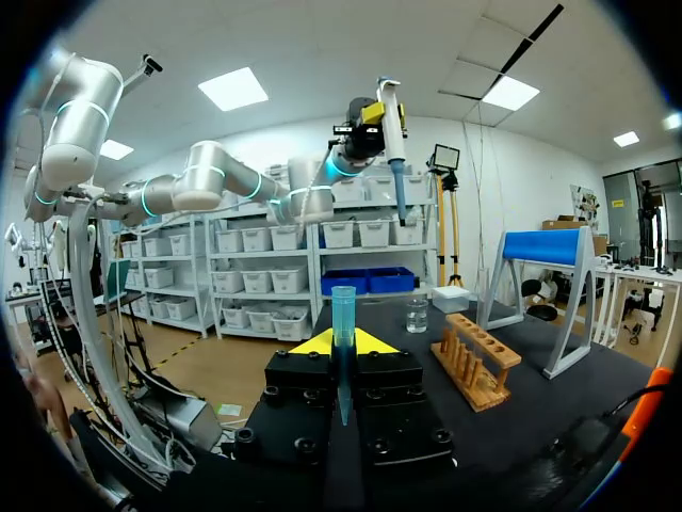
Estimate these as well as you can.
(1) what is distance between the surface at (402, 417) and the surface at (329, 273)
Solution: About 2.40 m, straight-line.
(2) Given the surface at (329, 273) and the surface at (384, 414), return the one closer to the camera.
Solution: The nearer one is the surface at (384, 414).
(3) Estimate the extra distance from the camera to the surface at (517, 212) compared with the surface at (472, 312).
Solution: Depth difference is 1.81 m.
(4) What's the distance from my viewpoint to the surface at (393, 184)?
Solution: Its depth is about 2.04 m.
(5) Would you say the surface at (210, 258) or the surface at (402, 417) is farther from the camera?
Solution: The surface at (210, 258) is deeper.
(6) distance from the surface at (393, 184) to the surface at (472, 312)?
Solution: Just about 1.60 m.
